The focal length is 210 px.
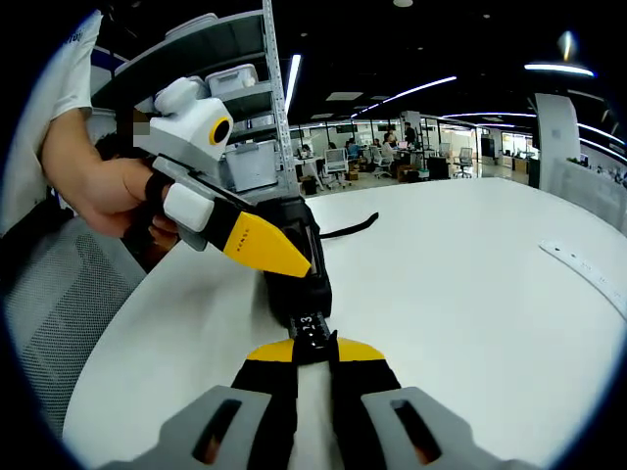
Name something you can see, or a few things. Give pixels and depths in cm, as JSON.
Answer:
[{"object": "case", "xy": [312, 291], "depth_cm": 13.4}, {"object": "blade", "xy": [307, 329], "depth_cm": 12.2}]

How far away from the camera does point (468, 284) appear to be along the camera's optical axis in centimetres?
14.5

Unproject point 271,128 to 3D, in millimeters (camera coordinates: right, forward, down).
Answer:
(-453, 1823, -1128)

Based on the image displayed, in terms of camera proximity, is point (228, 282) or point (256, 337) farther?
point (228, 282)

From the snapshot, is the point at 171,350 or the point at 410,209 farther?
the point at 410,209

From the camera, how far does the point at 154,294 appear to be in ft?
0.67

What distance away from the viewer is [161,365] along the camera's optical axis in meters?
0.11

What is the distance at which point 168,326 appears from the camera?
5.88 inches

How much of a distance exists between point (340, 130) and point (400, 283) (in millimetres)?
5946

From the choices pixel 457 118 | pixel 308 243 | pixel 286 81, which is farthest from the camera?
pixel 457 118

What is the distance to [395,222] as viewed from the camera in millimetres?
297

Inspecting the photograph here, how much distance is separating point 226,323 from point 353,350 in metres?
0.11

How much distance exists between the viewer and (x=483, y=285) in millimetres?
138

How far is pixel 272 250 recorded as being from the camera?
0.381 feet

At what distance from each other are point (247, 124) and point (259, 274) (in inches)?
86.09

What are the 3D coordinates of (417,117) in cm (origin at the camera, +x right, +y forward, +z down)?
(281.9, 456.1, -349.9)

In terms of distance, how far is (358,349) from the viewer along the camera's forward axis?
9.0 cm

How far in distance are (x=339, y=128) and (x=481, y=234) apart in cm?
588.4
